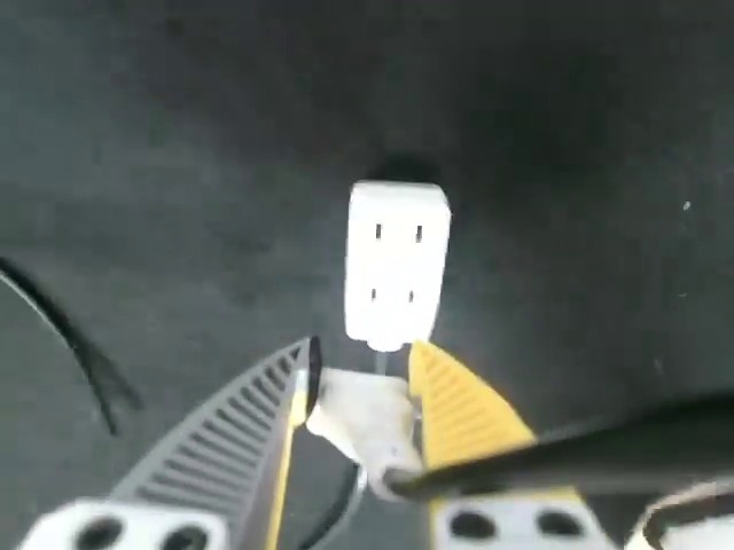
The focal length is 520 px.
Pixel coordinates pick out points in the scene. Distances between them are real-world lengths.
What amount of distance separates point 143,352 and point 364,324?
88 millimetres

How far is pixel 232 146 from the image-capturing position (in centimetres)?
16.3

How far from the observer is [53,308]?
0.189 metres

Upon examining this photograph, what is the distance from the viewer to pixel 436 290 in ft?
0.526

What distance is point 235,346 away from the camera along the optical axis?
19.3cm

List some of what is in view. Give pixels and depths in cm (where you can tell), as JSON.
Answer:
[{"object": "white plug", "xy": [365, 416]}, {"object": "outlet block", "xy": [398, 261], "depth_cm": 15.7}]

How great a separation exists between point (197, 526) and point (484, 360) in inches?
5.49

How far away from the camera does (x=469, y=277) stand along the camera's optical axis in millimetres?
179

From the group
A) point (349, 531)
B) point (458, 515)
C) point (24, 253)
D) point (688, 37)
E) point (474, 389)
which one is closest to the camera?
point (458, 515)

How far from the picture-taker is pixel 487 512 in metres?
0.077

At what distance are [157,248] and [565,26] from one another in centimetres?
14.4

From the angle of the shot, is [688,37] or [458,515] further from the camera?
[688,37]

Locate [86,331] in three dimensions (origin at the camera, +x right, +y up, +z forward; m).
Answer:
(-0.099, -0.023, 0.192)

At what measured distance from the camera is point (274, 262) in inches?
7.05

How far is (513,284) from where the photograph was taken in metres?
0.180

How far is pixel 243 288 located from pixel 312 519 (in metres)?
0.114

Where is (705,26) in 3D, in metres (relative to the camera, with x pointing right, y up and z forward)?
(0.099, 0.068, 0.146)

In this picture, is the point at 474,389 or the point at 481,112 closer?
the point at 474,389
